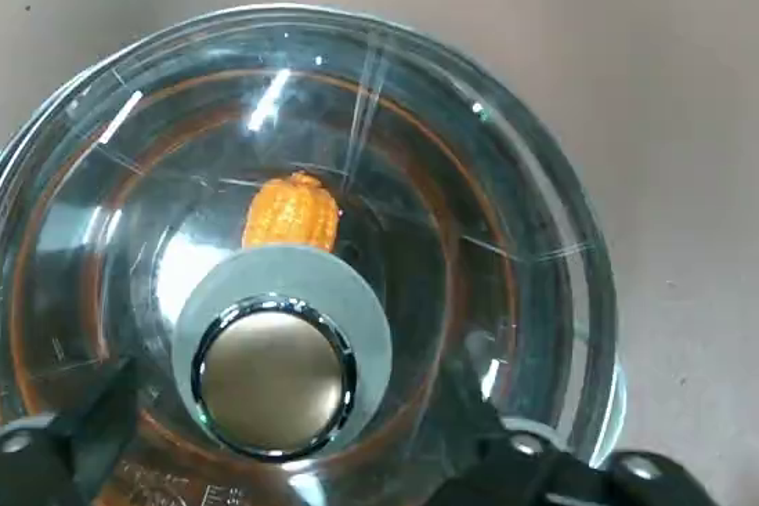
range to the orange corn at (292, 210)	24.2 cm
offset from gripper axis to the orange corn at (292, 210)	left 0.6 cm, up 3.2 cm
